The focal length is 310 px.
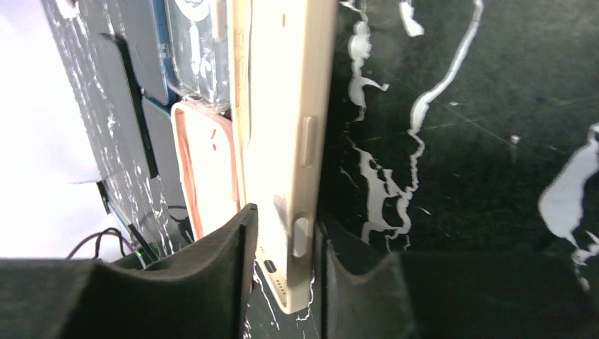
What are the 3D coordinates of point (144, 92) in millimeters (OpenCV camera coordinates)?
(-148, -76, 289)

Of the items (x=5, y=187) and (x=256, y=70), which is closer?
(x=256, y=70)

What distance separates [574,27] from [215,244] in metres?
0.11

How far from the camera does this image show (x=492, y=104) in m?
0.08

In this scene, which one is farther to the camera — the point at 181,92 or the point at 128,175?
the point at 128,175

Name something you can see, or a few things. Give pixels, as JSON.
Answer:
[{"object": "case", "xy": [282, 127]}]

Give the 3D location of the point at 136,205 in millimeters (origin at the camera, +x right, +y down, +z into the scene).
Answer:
(-265, 54, 493)

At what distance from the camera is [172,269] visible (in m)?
0.07

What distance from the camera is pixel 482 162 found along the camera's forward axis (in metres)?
0.09

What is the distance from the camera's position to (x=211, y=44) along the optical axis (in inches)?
6.83

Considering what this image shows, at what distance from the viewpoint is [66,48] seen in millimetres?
500

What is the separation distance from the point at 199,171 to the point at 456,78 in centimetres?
19.5

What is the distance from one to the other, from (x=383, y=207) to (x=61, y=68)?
728 mm

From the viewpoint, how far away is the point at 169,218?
370 mm

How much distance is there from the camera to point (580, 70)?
68 millimetres

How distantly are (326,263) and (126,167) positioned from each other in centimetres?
44.4

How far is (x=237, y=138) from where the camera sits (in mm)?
173

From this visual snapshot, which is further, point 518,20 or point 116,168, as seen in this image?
point 116,168
